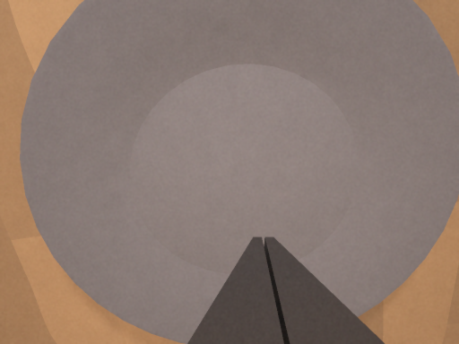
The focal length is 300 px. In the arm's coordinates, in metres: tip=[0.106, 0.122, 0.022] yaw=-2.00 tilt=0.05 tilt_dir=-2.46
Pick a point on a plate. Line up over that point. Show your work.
Plate: pixel (239, 148)
Spot straight below the gripper: (242, 160)
Error right in the picture ≈ -0.002 m
Error up in the picture ≈ 0.008 m
Picture right, in the arm's axes = (cos(yaw), sin(yaw)) = (cos(-2.00), sin(-2.00)) = (-0.416, -0.909)
Picture up, in the arm's axes = (-sin(yaw), cos(yaw)) = (0.909, -0.416)
Move = error right × picture right + error up × picture up = -0.002 × (-0.416, -0.909) + 0.008 × (0.909, -0.416) = (0.008, -0.002) m
Goal = tip + move = (0.106, 0.122) + (0.008, -0.002) = (0.114, 0.120) m
Length of the move = √(0.008² + (-0.002)²) = 0.008 m
Lined up to begin with (within 0.02 m)? 0.008 < 0.02, so yes
